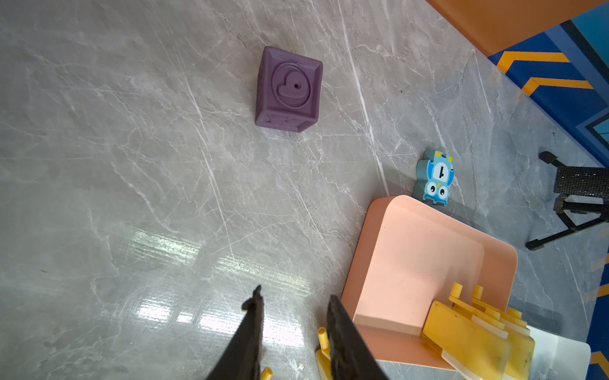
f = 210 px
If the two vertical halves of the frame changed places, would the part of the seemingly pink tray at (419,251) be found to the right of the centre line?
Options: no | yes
no
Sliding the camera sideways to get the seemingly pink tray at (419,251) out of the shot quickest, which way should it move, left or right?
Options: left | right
left
